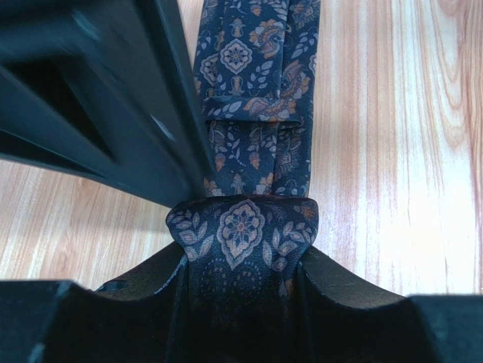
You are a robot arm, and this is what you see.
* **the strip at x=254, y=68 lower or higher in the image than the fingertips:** Higher.
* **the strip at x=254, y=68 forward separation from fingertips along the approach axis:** 0.056 m.
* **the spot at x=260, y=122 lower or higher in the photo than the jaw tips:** Higher.
